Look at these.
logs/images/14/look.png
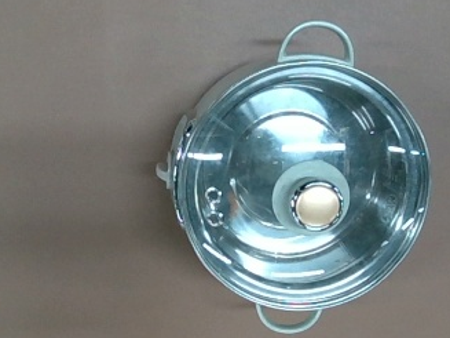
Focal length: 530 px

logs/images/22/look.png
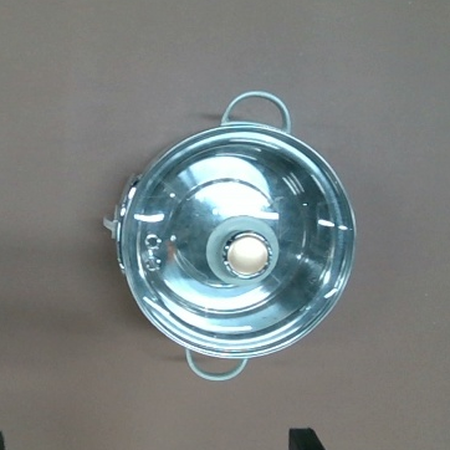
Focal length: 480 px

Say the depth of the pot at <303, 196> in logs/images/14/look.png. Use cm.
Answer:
~45.4 cm
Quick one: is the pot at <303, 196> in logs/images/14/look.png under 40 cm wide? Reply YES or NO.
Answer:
YES
